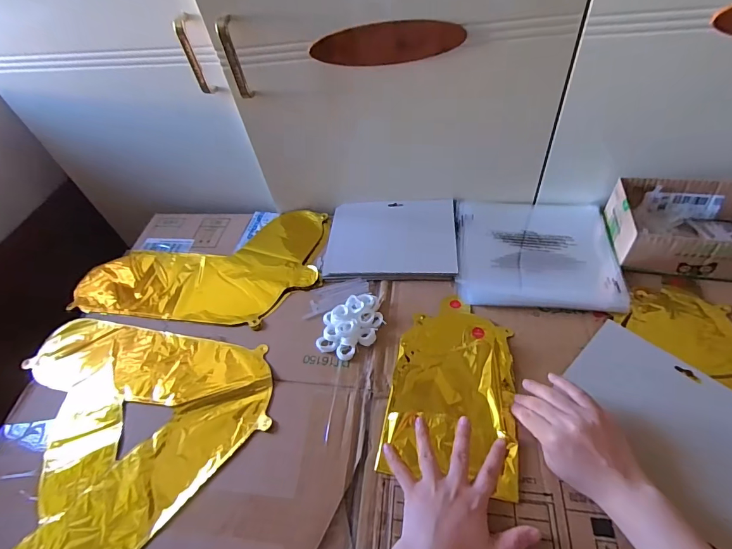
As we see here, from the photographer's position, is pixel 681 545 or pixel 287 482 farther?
pixel 287 482

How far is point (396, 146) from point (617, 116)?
1.122 feet

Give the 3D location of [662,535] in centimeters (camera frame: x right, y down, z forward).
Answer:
(24.7, 21.7, 33.6)

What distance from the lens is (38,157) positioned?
1070mm

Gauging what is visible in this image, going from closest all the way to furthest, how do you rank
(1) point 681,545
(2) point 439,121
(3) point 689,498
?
(1) point 681,545
(3) point 689,498
(2) point 439,121

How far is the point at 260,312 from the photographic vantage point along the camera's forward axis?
59.1 cm

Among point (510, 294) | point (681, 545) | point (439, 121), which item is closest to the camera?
point (681, 545)

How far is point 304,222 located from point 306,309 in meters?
0.199

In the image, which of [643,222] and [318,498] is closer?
[318,498]

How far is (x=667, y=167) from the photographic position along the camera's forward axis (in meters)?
0.636

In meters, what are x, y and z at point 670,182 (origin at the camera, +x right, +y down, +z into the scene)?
(0.443, -0.135, 0.580)

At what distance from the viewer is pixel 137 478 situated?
0.459 meters

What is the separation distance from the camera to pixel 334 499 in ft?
1.403

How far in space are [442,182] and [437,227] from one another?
98 millimetres

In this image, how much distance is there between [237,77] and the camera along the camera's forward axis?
0.540 metres

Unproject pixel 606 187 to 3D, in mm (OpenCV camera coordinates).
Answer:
(403, -146, 666)

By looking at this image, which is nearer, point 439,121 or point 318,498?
point 318,498

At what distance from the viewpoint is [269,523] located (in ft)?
1.379

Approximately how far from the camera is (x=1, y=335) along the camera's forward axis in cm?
99.3

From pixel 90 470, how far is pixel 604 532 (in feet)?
1.865

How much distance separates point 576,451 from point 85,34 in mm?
1396

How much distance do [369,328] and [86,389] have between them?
0.399m

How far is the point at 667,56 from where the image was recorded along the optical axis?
1.819 ft
